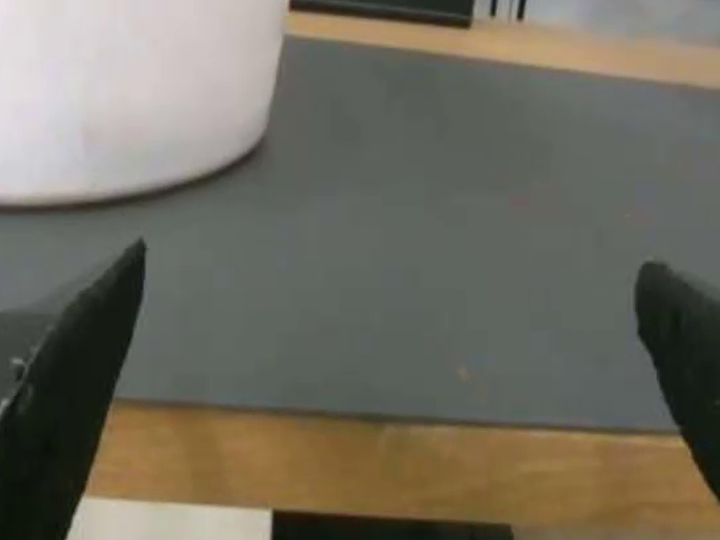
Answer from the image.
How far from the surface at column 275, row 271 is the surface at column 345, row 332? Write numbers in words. Three centimetres
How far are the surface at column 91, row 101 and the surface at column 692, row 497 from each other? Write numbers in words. Twenty centimetres
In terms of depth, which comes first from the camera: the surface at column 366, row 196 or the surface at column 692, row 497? The surface at column 692, row 497
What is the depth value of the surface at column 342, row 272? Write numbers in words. Twenty-one centimetres
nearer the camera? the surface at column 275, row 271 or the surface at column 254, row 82 The surface at column 275, row 271
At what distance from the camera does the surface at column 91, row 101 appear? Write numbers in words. Twenty-one centimetres
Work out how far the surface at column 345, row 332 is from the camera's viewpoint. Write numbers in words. Eighteen centimetres
